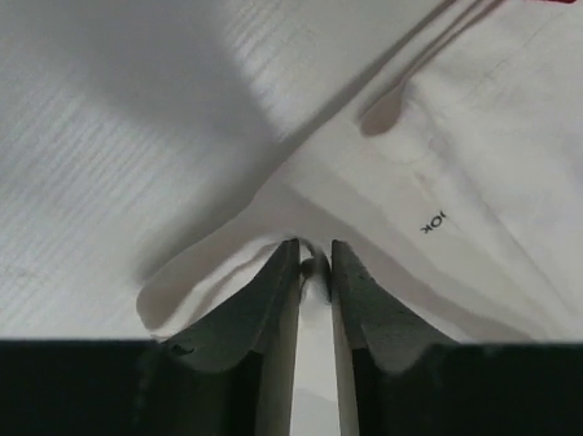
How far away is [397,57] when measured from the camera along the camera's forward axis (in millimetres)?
153

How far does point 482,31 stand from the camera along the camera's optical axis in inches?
6.00

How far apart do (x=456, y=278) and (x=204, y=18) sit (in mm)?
164

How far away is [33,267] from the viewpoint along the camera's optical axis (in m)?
0.160

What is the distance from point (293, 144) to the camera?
0.162m

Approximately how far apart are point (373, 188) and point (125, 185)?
0.081m

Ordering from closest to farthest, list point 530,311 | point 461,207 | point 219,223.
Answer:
point 219,223 → point 461,207 → point 530,311

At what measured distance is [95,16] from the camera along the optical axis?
12.1 cm

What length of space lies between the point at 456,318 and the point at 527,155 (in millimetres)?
99

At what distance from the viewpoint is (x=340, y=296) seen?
101mm

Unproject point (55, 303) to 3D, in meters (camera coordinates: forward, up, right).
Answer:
(0.172, -0.028, -0.078)

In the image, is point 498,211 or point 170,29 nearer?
point 170,29

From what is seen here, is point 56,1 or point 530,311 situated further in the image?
point 530,311

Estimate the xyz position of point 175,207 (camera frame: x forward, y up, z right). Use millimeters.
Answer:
(163, 3, -37)

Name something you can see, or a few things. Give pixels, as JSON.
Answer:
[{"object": "pinched cloth", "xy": [314, 263]}]

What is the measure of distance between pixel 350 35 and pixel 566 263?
0.186m

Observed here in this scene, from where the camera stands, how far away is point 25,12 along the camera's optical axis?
116 millimetres

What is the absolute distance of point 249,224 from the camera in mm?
171
